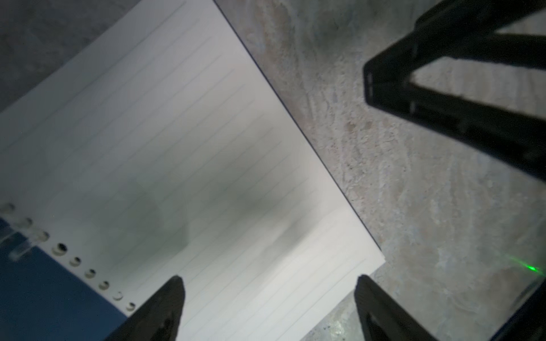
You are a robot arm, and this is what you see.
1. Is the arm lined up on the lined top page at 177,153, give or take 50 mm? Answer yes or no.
no
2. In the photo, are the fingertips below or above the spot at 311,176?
below
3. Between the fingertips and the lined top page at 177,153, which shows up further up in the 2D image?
the lined top page at 177,153
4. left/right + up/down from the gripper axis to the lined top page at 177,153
55 mm to the left, 46 mm up
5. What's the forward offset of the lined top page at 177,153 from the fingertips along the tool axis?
46 mm
